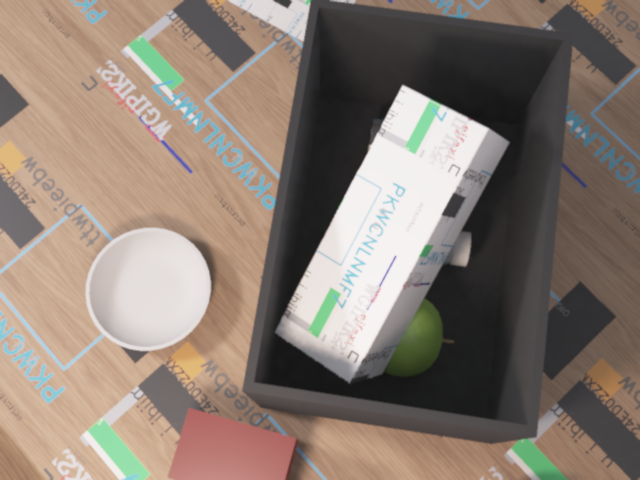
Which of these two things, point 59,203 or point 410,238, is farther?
point 59,203

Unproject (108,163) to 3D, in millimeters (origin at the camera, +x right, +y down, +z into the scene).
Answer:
(-197, -71, 817)

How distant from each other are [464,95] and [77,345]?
0.41m

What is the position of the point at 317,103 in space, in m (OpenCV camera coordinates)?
(-0.002, -0.125, 0.802)

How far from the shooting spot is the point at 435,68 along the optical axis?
28.94 inches

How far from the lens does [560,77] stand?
2.134ft

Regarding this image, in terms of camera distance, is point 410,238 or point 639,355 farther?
point 639,355

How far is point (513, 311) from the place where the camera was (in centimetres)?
69.9

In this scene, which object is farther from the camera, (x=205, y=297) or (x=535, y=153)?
(x=205, y=297)

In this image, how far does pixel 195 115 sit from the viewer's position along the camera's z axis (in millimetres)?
828

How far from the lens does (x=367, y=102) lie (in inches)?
32.44

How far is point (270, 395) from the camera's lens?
59.4 centimetres

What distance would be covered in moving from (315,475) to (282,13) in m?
0.43

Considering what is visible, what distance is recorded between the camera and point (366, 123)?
2.694 ft

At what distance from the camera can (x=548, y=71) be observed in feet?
2.30

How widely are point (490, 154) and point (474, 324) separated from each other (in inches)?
7.45

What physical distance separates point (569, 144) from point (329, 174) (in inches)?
8.88
